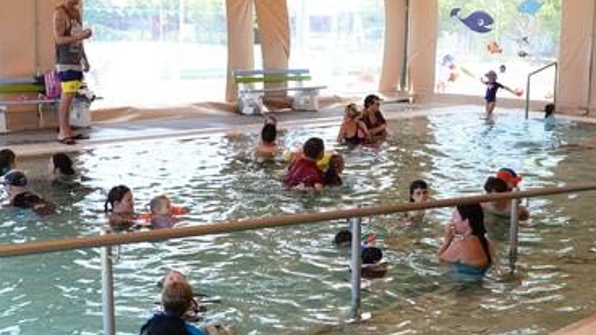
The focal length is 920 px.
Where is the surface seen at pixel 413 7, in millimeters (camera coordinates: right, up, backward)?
(2931, 4050, -23393)

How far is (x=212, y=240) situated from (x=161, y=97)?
11.0 metres

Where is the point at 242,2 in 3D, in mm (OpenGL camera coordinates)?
(-1149, 3402, -19157)

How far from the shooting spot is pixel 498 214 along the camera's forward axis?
9028 millimetres

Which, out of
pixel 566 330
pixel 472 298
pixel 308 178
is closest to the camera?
pixel 566 330

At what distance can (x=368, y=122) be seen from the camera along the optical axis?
15154 millimetres

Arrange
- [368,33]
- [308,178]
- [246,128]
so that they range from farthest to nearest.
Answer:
[368,33] → [246,128] → [308,178]

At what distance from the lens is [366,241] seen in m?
7.97

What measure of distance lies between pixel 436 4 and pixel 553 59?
3.32 m

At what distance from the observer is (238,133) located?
51.1ft

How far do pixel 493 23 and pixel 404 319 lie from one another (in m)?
17.7

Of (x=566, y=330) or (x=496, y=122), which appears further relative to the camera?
(x=496, y=122)

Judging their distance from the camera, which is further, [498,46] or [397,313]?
[498,46]

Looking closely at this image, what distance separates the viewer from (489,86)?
20.4m

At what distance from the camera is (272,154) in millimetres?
12789

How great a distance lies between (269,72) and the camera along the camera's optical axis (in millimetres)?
19111

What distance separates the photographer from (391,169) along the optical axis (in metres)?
12.5

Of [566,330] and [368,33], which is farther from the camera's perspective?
[368,33]

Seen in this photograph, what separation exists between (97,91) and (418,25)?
9.13 metres

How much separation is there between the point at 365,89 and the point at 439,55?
2.15m

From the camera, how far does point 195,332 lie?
5.25 meters

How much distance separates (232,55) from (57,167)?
8.95 metres

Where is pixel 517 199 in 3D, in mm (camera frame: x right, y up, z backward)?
(1636, -241, -6830)
